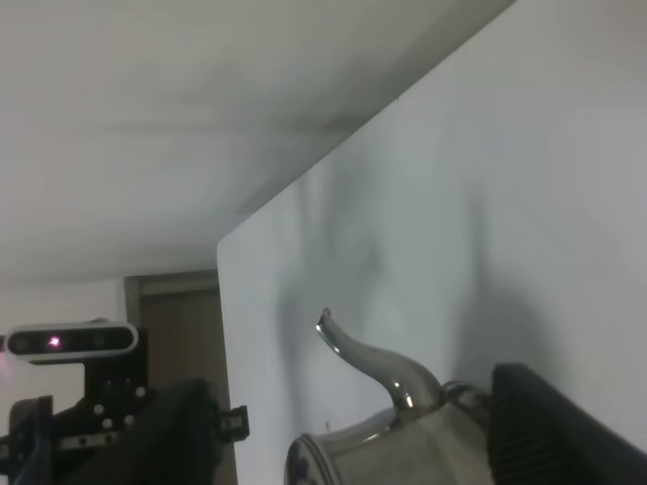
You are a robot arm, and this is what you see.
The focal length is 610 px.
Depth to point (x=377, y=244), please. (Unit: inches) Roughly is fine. Looks like 16 inches.
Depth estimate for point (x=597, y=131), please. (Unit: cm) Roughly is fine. Looks like 22 centimetres.
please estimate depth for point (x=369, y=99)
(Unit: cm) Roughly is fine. 47 centimetres from the camera.
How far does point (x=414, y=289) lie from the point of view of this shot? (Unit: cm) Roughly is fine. 35 centimetres.
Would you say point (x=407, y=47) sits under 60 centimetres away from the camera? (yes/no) Yes
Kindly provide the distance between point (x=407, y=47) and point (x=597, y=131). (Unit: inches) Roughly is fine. It's about 8 inches.
